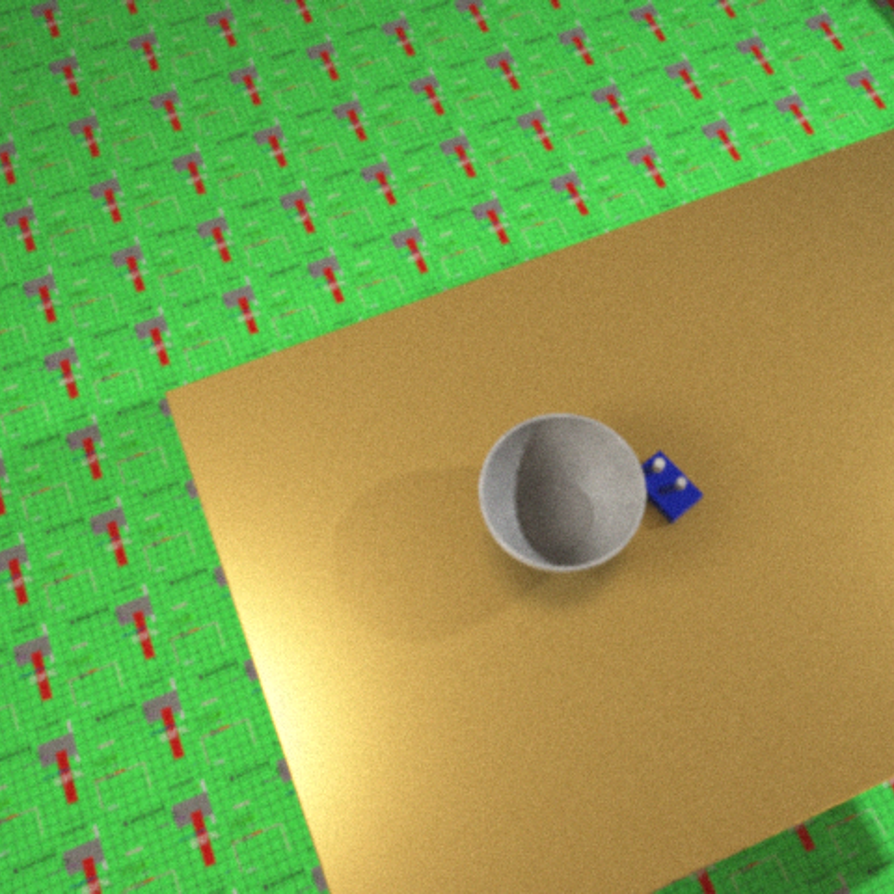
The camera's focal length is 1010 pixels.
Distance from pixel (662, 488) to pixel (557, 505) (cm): 12
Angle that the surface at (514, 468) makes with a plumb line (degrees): 33
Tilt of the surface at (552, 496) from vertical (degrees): 90
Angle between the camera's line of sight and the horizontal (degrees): 67
